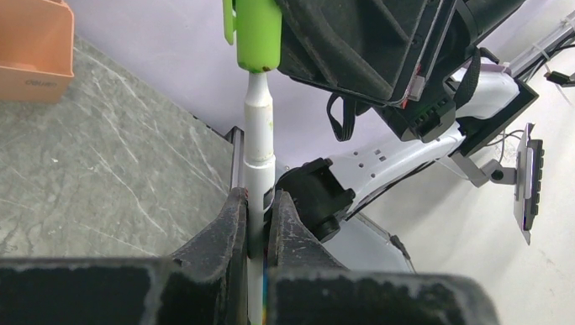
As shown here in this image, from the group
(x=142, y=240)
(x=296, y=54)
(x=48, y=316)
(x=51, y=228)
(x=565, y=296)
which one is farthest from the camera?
(x=565, y=296)

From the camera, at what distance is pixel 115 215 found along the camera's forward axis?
36.4 cm

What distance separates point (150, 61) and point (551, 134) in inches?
41.51

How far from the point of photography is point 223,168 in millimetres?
578

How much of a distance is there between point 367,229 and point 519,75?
446 mm

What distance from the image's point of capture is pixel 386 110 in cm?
29.4

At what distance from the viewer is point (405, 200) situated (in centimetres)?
109.4

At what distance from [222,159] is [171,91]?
0.170 metres

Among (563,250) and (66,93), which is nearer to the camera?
(66,93)

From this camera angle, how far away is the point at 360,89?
134 mm

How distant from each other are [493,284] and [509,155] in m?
0.861

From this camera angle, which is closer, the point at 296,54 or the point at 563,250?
the point at 296,54

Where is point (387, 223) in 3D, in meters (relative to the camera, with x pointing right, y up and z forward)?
(0.307, -0.189, 1.128)

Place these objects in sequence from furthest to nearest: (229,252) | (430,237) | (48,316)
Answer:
(430,237) > (229,252) > (48,316)

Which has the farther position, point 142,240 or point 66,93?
point 66,93

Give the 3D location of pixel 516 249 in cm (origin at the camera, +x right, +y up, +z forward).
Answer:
(82.0, -31.3, 130.9)

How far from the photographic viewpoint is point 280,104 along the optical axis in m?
0.687

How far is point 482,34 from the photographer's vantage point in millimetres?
226

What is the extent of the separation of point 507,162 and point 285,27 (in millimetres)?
817

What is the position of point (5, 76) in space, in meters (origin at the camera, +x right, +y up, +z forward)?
(-0.270, 0.083, 0.337)

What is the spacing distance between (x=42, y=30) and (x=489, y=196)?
1.192 meters

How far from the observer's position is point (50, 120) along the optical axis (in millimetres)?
384

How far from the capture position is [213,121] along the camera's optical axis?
69.5cm
